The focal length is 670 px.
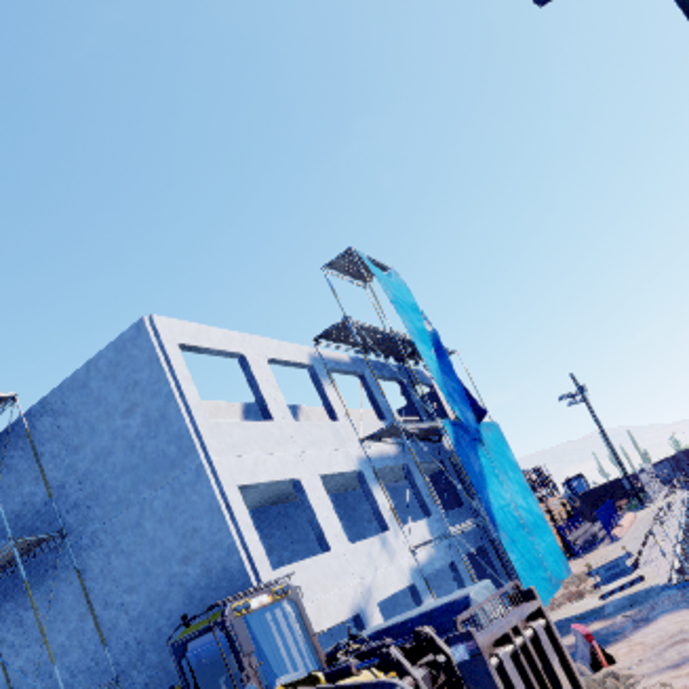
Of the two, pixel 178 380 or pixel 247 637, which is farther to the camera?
pixel 178 380

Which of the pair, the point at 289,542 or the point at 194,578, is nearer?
the point at 194,578

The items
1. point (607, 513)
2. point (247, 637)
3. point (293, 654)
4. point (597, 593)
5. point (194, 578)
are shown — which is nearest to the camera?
point (247, 637)

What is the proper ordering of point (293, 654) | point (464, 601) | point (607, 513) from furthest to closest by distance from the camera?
point (607, 513) > point (293, 654) > point (464, 601)

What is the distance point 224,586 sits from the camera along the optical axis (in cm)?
1489

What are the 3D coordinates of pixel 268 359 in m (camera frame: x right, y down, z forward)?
(-2.39, 0.68, 20.94)

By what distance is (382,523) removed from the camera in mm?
21388

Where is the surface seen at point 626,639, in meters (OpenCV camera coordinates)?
(6.61, 7.04, 15.09)

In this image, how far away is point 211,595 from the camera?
15025 millimetres

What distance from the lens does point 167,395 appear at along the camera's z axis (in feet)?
53.3

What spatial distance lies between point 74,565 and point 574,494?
165 ft

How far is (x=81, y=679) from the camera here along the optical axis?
655 inches

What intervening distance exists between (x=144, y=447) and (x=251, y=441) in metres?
2.74

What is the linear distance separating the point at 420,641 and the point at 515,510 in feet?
64.3

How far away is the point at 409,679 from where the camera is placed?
8.32 m

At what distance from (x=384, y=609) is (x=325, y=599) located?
11037mm

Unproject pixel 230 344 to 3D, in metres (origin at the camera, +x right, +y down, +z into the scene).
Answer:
(-3.28, 0.21, 19.37)

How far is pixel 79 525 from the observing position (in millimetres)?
17197

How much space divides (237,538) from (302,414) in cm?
1460

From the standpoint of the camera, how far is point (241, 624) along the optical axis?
32.1 ft

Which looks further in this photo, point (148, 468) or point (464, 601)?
point (148, 468)

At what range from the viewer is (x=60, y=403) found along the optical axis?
17.9 m

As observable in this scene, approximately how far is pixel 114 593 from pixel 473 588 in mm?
9208
